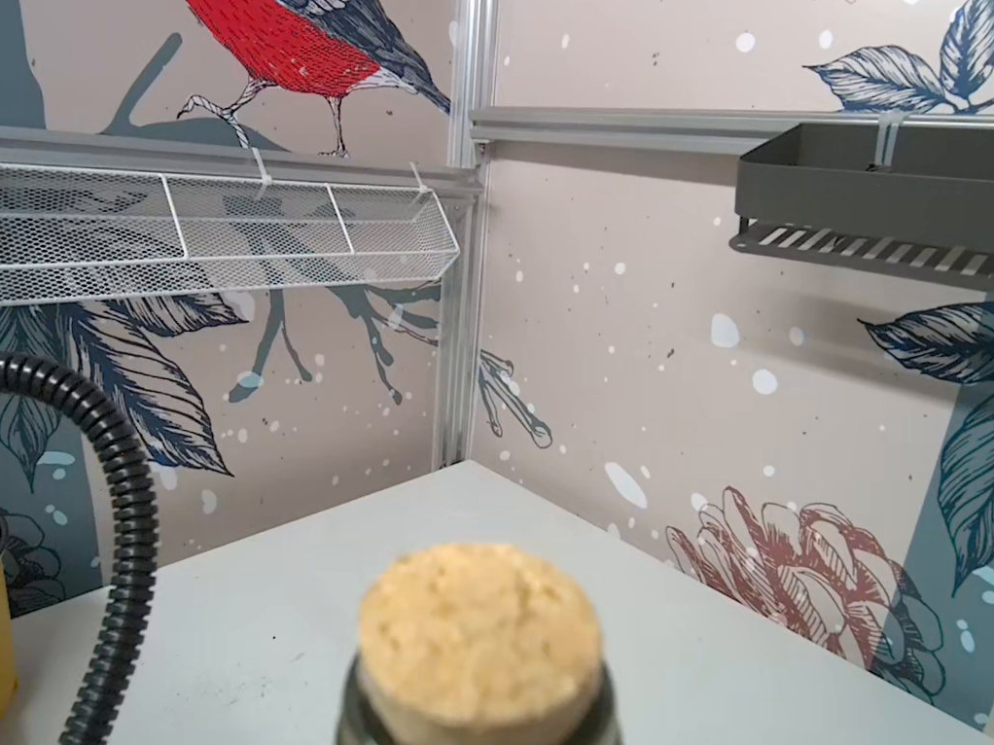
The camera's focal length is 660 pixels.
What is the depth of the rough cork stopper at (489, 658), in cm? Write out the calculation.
True span ≈ 2.3 cm
Edge pixels: (361, 658), (601, 658)
Apparent span = 601 − 361 = 240 px
Distance from the camera = focal length × true span / apparent span = 660 × 2.3 / 240 = 6.3 cm
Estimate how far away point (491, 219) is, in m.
0.846
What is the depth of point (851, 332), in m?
0.580
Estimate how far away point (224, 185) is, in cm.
59.8
